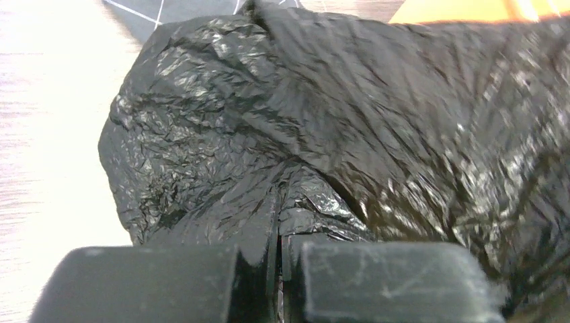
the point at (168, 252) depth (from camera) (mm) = 34
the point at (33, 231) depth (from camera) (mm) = 330
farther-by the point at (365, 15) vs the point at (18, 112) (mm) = 128
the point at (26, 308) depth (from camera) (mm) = 320
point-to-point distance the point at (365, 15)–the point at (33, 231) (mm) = 544
